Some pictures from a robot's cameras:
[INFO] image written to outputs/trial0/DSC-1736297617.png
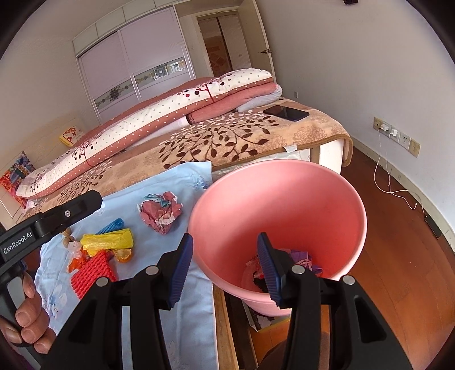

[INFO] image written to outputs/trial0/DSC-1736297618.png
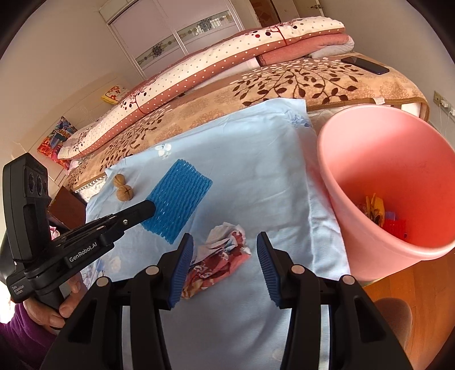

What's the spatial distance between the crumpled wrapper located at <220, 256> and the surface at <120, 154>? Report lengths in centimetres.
55.9 centimeters
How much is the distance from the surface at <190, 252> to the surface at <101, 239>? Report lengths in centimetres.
6.8 centimeters
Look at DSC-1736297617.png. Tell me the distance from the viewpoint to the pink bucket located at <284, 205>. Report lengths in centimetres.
31.2 centimeters
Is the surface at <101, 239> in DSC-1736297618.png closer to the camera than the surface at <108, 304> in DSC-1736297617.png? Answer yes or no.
no
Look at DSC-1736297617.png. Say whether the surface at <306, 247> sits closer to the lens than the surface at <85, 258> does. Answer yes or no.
no
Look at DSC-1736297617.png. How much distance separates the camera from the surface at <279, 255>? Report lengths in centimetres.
9.1 centimeters
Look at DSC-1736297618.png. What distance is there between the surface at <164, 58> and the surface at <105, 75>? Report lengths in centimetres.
94.8 centimeters
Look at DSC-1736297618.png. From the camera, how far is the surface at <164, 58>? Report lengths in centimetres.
194.9 centimeters
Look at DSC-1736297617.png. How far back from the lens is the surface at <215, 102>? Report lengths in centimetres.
58.0 centimeters
